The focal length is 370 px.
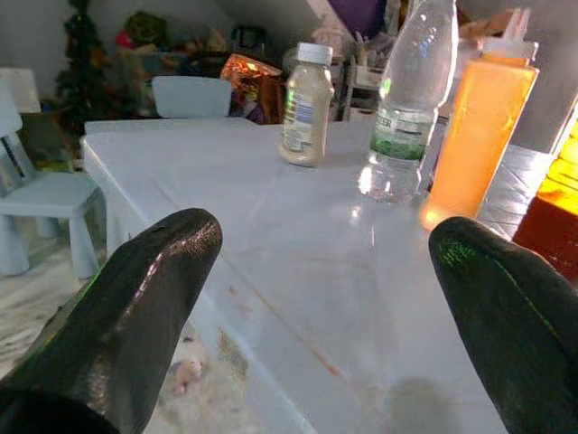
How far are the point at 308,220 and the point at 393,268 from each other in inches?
3.34

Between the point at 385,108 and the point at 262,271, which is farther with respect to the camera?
the point at 385,108

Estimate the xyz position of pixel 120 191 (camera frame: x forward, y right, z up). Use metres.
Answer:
(0.324, -0.148, 0.017)

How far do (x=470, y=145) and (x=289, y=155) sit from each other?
0.664 feet

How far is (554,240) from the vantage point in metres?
0.264

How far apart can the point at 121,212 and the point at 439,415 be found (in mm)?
284

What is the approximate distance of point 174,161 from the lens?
0.400m

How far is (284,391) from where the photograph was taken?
0.166 m

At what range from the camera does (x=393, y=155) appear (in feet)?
1.149

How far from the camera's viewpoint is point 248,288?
0.745 feet

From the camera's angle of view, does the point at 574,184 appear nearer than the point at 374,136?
Yes

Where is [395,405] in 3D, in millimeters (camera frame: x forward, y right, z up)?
(164, 49, -88)

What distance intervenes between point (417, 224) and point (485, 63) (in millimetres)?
140

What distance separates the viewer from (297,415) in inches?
6.14

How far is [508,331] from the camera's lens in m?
0.069

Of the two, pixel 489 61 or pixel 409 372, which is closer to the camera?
pixel 409 372

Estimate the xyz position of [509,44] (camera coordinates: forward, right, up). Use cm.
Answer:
(26.5, 16.1, 12.0)

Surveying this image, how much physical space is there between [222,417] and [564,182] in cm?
91.5

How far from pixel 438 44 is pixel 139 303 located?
33.3 centimetres

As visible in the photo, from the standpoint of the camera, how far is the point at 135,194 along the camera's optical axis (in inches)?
12.61

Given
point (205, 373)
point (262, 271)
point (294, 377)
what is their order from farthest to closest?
point (205, 373) > point (262, 271) > point (294, 377)

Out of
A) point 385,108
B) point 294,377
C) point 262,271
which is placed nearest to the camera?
point 294,377

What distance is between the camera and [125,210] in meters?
0.317
